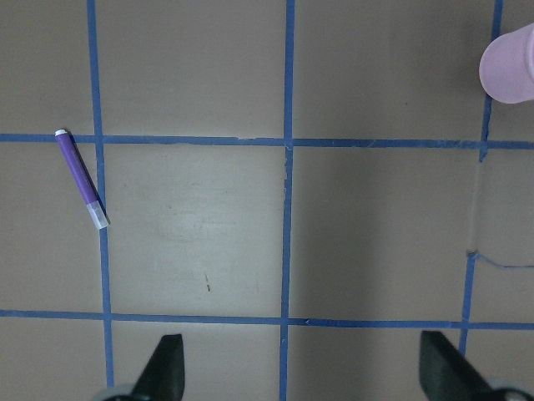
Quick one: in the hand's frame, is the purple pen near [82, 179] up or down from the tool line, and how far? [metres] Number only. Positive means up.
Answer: 0.048
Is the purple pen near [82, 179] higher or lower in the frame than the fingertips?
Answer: higher
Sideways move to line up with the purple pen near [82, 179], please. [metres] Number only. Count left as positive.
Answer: 0.256
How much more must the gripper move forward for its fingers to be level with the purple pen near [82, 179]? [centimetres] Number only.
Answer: 34.3
